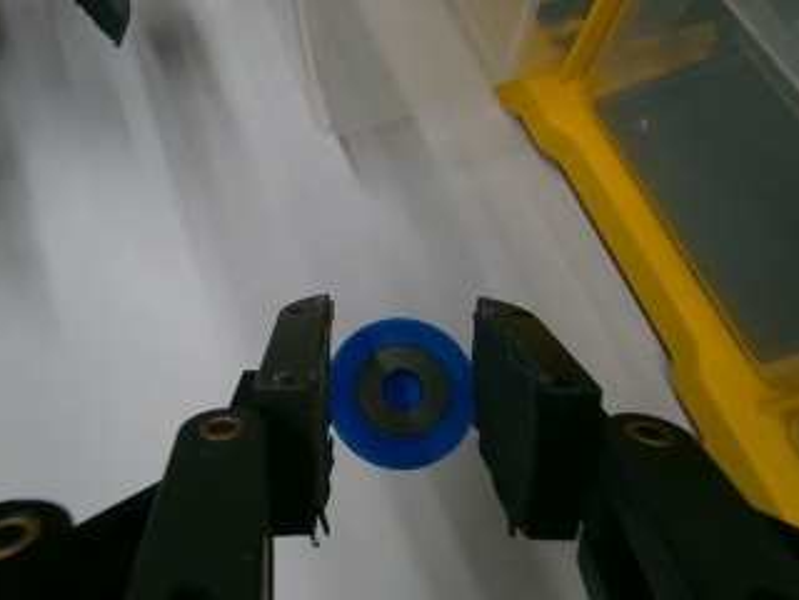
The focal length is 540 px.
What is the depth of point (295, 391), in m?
0.070
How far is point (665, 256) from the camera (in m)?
0.171
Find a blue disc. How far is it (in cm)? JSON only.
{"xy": [403, 386], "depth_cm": 8.8}
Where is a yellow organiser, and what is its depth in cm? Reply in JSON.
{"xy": [697, 103], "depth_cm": 14.8}
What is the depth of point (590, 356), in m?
0.183
